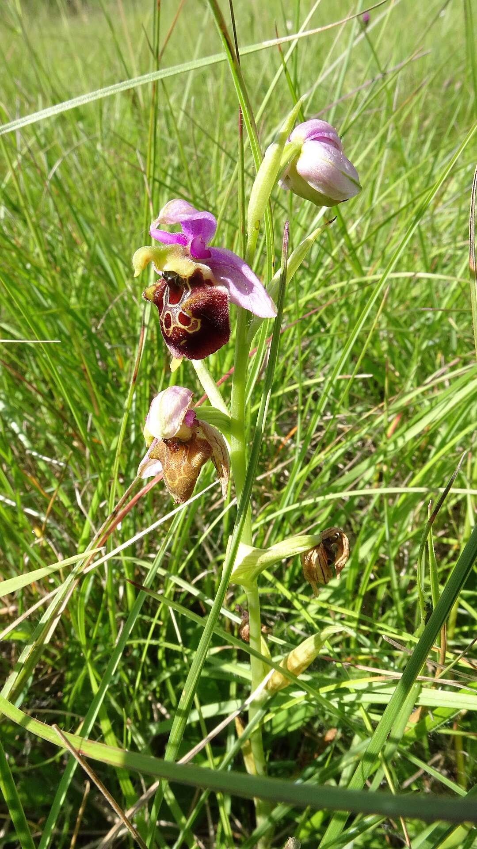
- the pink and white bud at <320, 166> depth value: 0.106 meters.
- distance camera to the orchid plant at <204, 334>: 0.107 meters.
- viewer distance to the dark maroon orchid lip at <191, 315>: 0.107 meters.
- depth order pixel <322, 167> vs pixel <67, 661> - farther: Pixel <67, 661>.
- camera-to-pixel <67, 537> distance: 0.151 meters.
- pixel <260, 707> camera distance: 0.117 meters.
